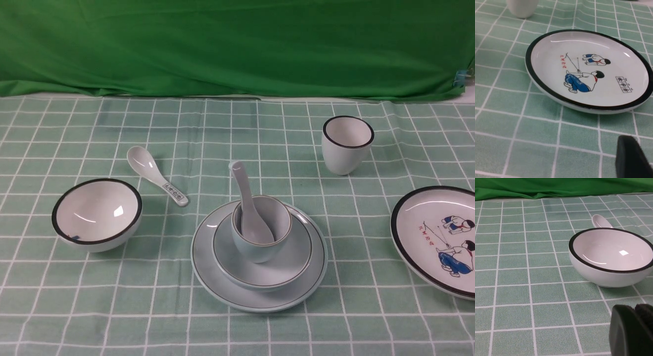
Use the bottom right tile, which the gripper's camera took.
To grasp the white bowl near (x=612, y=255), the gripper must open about 11.1 cm.
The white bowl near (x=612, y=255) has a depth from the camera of 36.3 cm.
